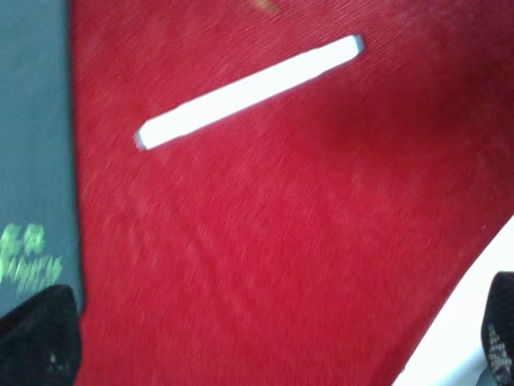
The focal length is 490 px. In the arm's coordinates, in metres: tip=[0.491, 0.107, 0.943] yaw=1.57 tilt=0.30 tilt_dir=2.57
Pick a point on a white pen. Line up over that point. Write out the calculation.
White pen: pixel (204, 110)
Spot straight below the gripper: (214, 195)
Offset right in the picture ~ -0.005 m
Offset up in the picture ~ 0.056 m
Picture right, in the arm's axes = (cos(yaw), sin(yaw)) = (cos(1.57), sin(1.57)) = (0.001, 1.000)
Picture up, in the arm's axes = (-sin(yaw), cos(yaw)) = (-1.000, 0.001)
Move = offset right * picture right + offset up * picture up = -0.005 * (0.001, 1.000) + 0.056 * (-1.000, 0.001) = (-0.056, -0.005) m
New position = tip + move = (0.491, 0.107) + (-0.056, -0.005) = (0.435, 0.102) m
Distance to move = sqrt((-0.056)**2 + (-0.005)**2) = 0.056 m
Lined up before the move (within 0.02 m)? 0.056 >= 0.02, so no
